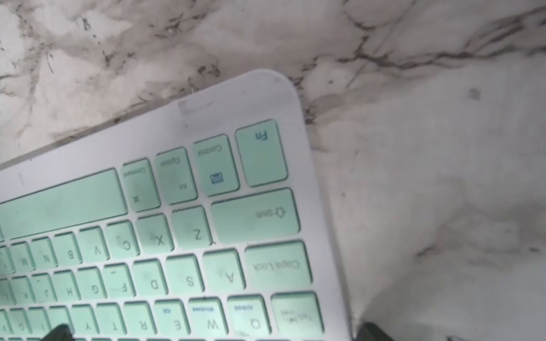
Q: Which is nearest the camera out of the point at (208, 180) and the point at (12, 134)? Answer in a sentence.
A: The point at (208, 180) is closer.
Q: Which is nearest the camera out of the point at (36, 64) and the point at (513, 79)? Answer in a sentence.
A: The point at (513, 79) is closer.
Q: distance camera the point at (169, 233)
Tell me briefly.
A: Approximately 0.100 metres.
